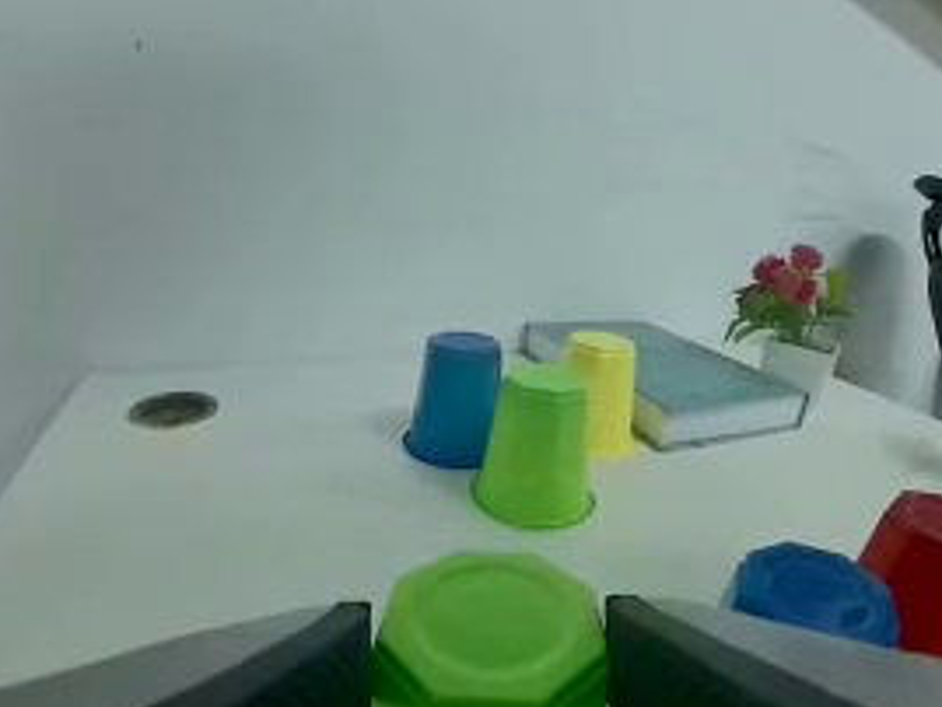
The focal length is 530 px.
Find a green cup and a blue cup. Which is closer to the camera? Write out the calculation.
Green cup: pixel (537, 449), depth ≈ 27.1 cm
Blue cup: pixel (460, 390), depth ≈ 32.5 cm
Compare the depths: 27.1 < 32.5
Closer: green cup
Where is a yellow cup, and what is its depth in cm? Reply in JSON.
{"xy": [600, 358], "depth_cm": 35.5}
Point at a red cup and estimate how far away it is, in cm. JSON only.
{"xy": [933, 551], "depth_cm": 14.8}
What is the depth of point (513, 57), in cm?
48.8
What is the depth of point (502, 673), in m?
0.10
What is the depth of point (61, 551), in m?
0.21
